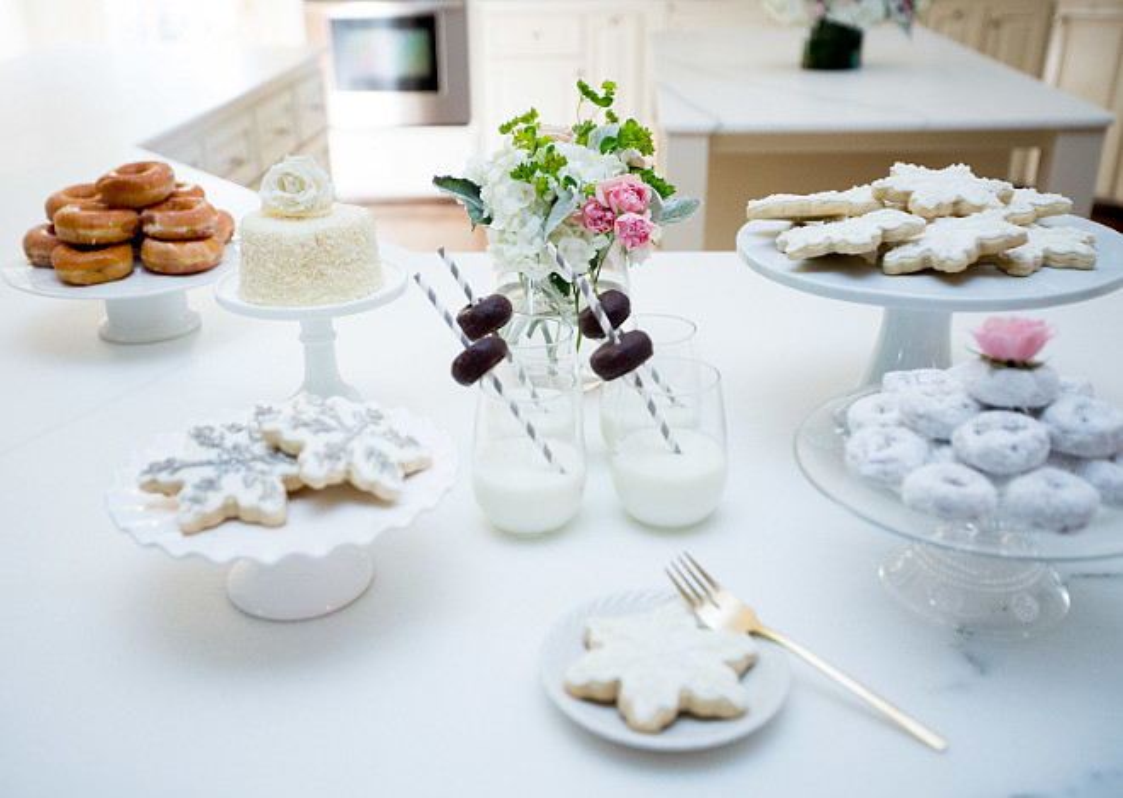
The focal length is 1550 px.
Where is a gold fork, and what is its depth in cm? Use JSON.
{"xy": [746, 620], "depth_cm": 98.6}
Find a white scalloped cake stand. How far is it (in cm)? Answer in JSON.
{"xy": [290, 548], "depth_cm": 95.3}
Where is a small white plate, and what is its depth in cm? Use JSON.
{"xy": [684, 725], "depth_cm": 90.8}
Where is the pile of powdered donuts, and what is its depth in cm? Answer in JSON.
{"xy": [991, 436], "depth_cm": 96.7}
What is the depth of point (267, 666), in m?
0.991
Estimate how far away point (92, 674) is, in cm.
98.6
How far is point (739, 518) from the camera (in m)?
1.145
